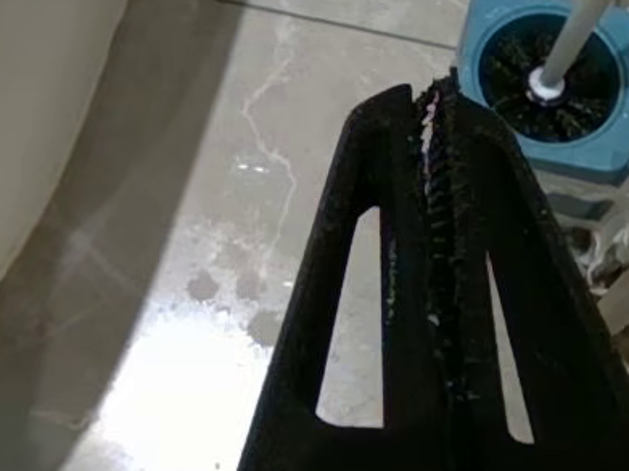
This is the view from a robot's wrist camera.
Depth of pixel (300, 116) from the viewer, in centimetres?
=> about 74.0 cm
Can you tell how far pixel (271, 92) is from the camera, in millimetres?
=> about 744 mm
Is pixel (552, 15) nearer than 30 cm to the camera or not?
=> no
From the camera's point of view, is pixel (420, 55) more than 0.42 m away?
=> yes
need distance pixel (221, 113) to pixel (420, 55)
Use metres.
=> about 0.151 m
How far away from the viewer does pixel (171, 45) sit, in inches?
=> about 29.6 in
